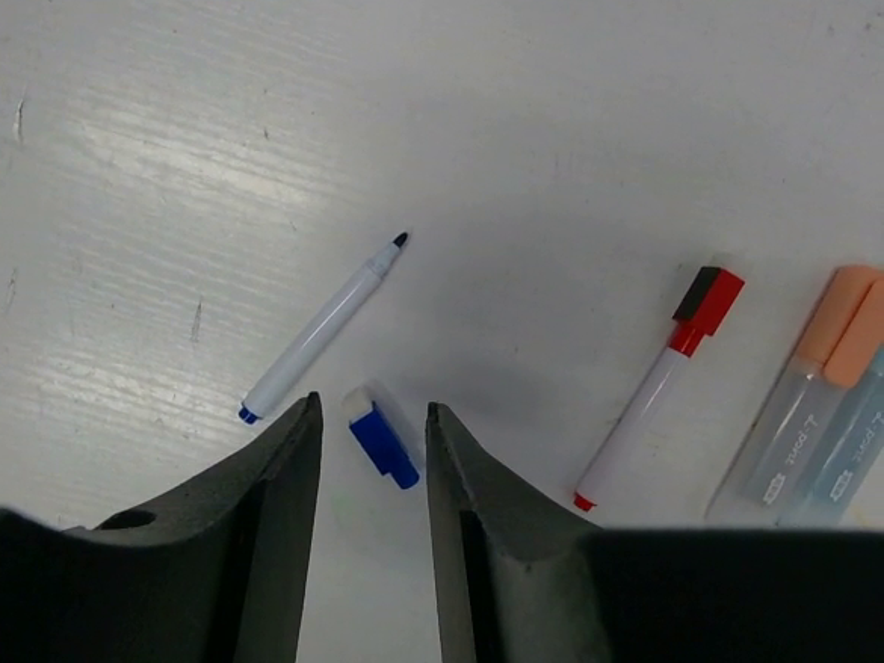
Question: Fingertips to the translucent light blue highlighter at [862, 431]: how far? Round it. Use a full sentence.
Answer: The translucent light blue highlighter at [862, 431] is located 0.21 m from the end effector's fingertips.

